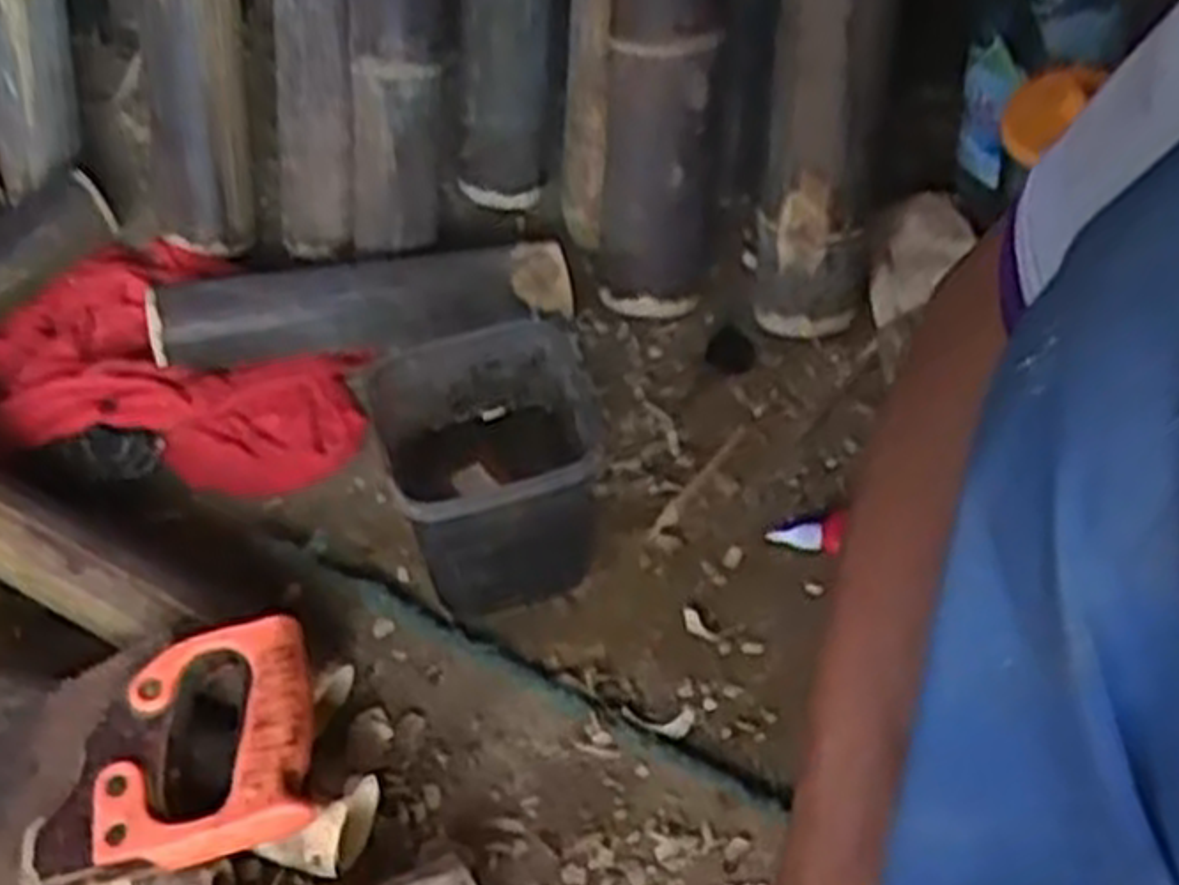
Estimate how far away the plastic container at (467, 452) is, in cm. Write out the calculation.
Edges: (454, 334), (545, 600)
Real size ~ 15.8 cm
Apparent size = sqrt((545 - 454)**2 + (600 - 334)**2) = 281 px
Focal length ~ 1360 px
Distance from the camera = focal length * real size / apparent size = 1360 * 15.8 / 281 = 76.5 cm
